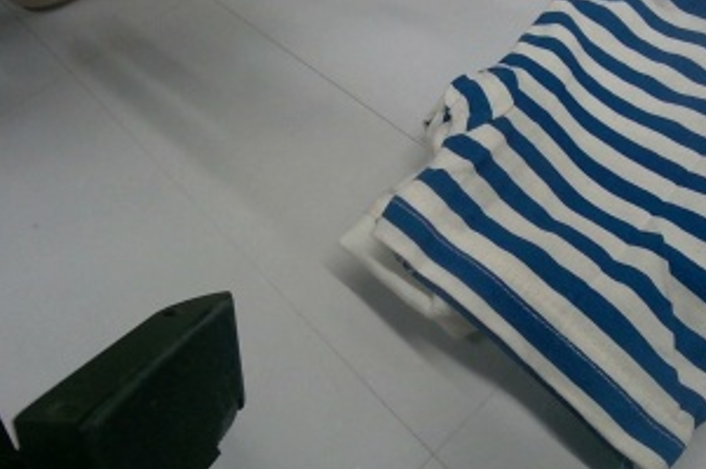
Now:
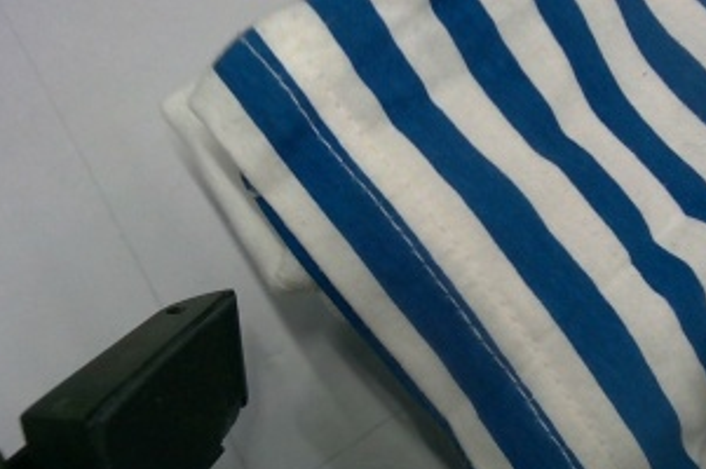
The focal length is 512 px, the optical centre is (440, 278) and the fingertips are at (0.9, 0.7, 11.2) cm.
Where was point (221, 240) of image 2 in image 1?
[367, 314]
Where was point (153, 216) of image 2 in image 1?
[323, 309]
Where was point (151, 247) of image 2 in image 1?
[326, 326]
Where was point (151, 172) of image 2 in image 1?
[317, 284]
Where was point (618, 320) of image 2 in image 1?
[602, 297]
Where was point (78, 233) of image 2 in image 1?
[279, 327]
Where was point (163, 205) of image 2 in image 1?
[327, 302]
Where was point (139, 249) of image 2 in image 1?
[319, 329]
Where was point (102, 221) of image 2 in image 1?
[293, 317]
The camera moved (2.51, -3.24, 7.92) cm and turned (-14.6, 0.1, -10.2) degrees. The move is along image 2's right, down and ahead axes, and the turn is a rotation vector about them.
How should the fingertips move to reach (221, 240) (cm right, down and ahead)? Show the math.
Same point in image 1: (367, 314)
Lens distortion: small
Without the rotation = (367, 314) rotated by (14.6, -0.1, 10.2) degrees = (371, 169)
Parallax in x = 371 − 221 = 150 px
Pixels from centre = 371 − 440 = -69 px
Depth = (focal length × move right − pixels from centre × move ahead) ÷ parallax = (512 × 2.51 − (-69) × 7.92) ÷ 150 = (1285.12 − (-546.48)) ÷ 150 = 1831.6 ÷ 150 = 12.2 cm
Right of the camera = (x − centre x) × depth ÷ focal length = (221 − 440) × 12.2 ÷ 512 = -5.2 cm
Down from the camera = (y − centre y) × depth ÷ focal length = (240 − 278) × 12.2 ÷ 512 = -0.9 cm
Offset = (right, down, depth) − fingertips = (-5.2, -0.9, 12.2) − (0.9, 0.7, 11.2) = (-6.1, -1.6, 1.0) cm
If I closed now, would that point be between the fingertips? no
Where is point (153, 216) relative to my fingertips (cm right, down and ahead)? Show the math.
Same point in image 1: (323, 309)
Lens distortion: small
Without the rotation = (323, 309) rotated by (14.6, -0.1, 10.2) degrees = (328, 156)
Parallax in x = 328 − 153 = 175 px
Pixels from centre = 328 − 440 = -112 px
Depth = (focal length × move right − pixels from centre × move ahead) ÷ parallax = (512 × 2.51 − (-112) × 7.92) ÷ 175 = (1285.12 − (-887.04)) ÷ 175 = 2172.16 ÷ 175 = 12.4 cm
Right of the camera = (x − centre x) × depth ÷ focal length = (153 − 440) × 12.4 ÷ 512 = -7.0 cm
Down from the camera = (y − centre y) × depth ÷ focal length = (216 − 278) × 12.4 ÷ 512 = -1.5 cm
Offset = (right, down, depth) − fingertips = (-7.0, -1.5, 12.4) − (0.9, 0.7, 11.2) = (-7.9, -2.2, 1.2) cm
If I closed now, would that point be between the fingertips? no
